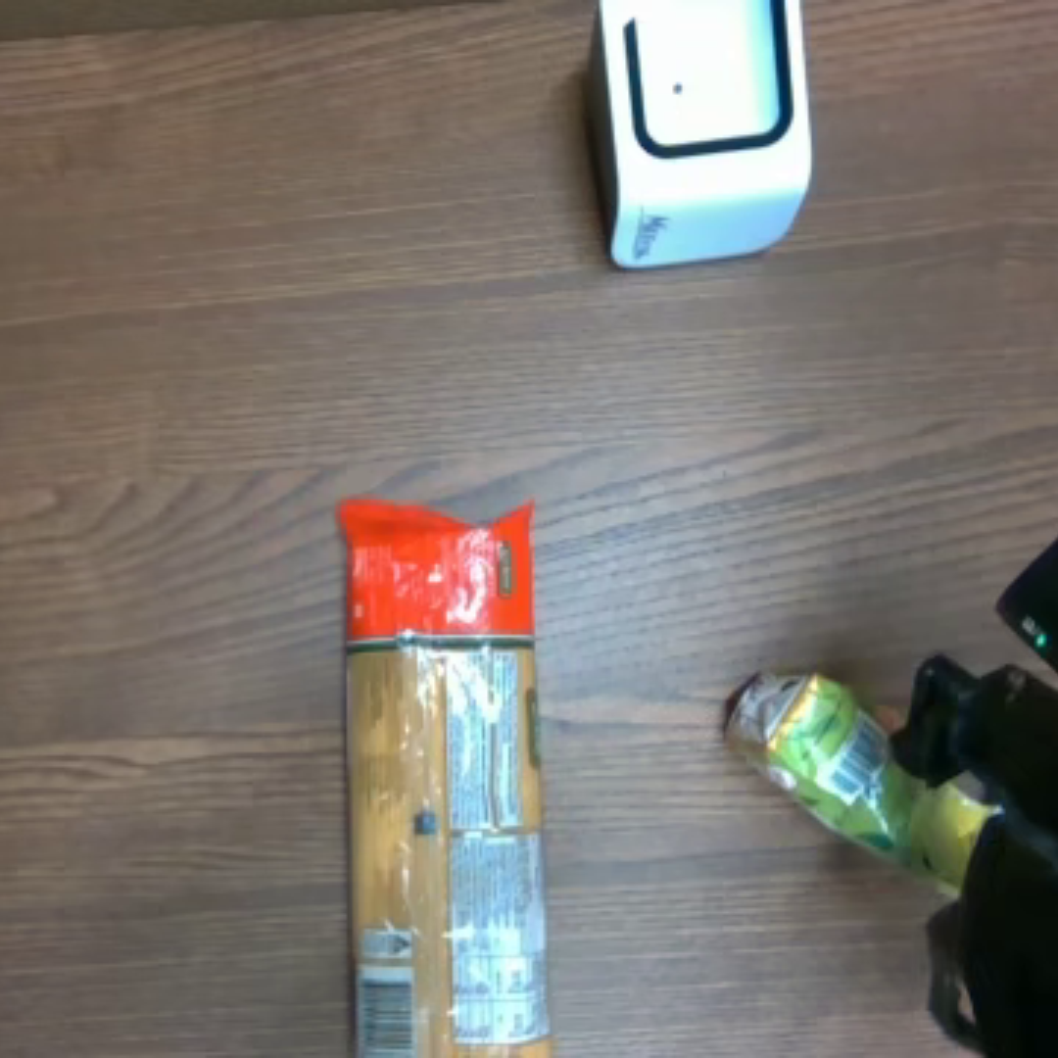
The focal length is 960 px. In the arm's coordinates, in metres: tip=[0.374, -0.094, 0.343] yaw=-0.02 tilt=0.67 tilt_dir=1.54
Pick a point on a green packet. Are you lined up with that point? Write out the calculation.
Green packet: at (803, 730)
Where the gripper would land, going straight down: (436, 774)
Offset right in the picture ≈ 0.147 m
Offset up in the picture ≈ 0.019 m
Picture right, in the arm's axes = (cos(yaw), sin(yaw)) = (cos(-0.02), sin(-0.02)) = (1.000, -0.020)
Picture up, in the arm's axes = (-sin(yaw), cos(yaw)) = (0.020, 1.000)
Move = offset right × picture right + offset up × picture up = 0.147 × (1.000, -0.020) + 0.019 × (0.020, 1.000) = (0.147, 0.016) m
Target = tip + move = (0.374, -0.094) + (0.147, 0.016) = (0.521, -0.078) m
Distance to move = √(0.147² + 0.016²) = 0.148 m
Lined up (within 0.02 m)? 0.148 ≥ 0.02, so no
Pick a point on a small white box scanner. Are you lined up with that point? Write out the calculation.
Small white box scanner: at (697, 60)
Where the gripper would land, going straight down: (436, 774)
Offset right in the picture ≈ 0.113 m
Offset up in the picture ≈ 0.311 m
Picture right, in the arm's axes = (cos(yaw), sin(yaw)) = (cos(-0.02), sin(-0.02)) = (1.000, -0.020)
Picture up, in the arm's axes = (-sin(yaw), cos(yaw)) = (0.020, 1.000)
Move = offset right × picture right + offset up × picture up = 0.113 × (1.000, -0.020) + 0.311 × (0.020, 1.000) = (0.119, 0.309) m
Target = tip + move = (0.374, -0.094) + (0.119, 0.309) = (0.493, 0.215) m
Distance to move = √(0.119² + 0.309²) = 0.331 m
Lined up (within 0.02 m)? 0.331 ≥ 0.02, so no
